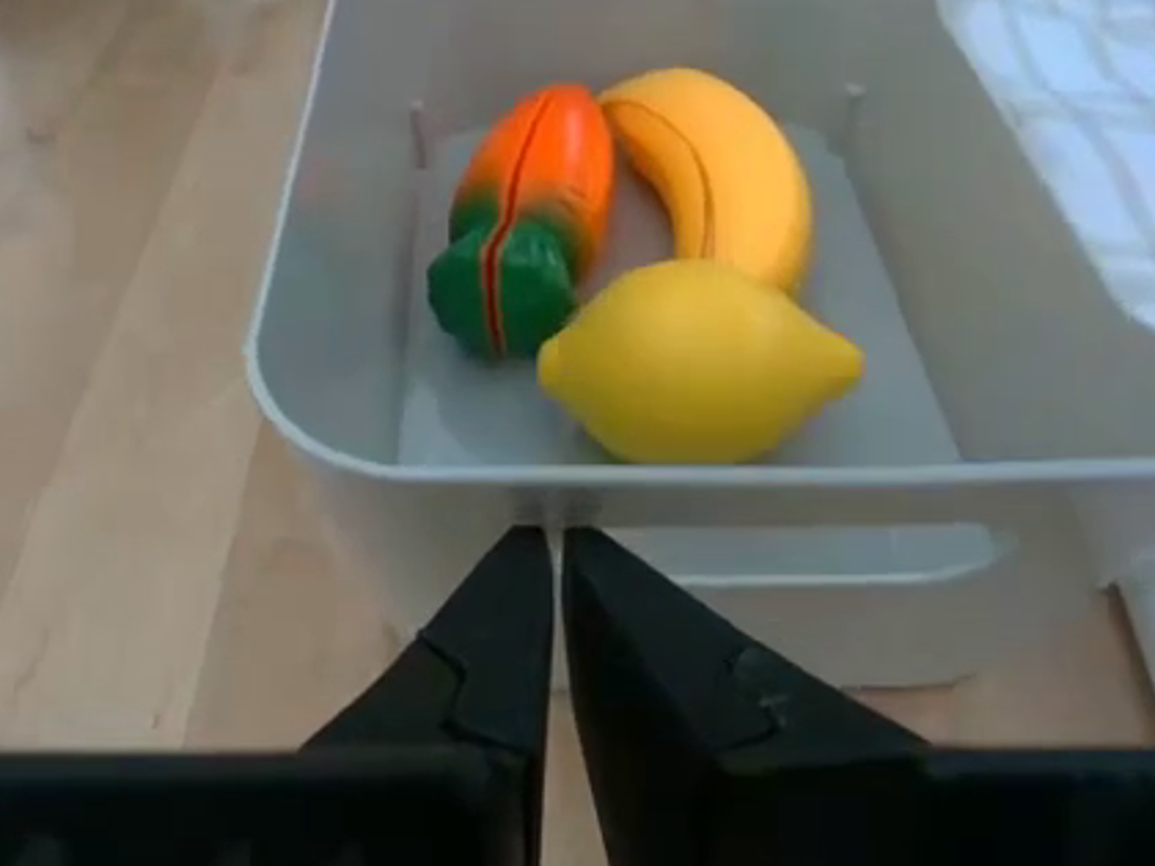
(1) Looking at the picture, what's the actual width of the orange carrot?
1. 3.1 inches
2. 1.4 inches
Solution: 2
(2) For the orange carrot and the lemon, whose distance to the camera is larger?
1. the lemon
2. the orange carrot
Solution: 2
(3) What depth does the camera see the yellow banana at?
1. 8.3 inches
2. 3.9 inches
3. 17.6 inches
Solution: 1
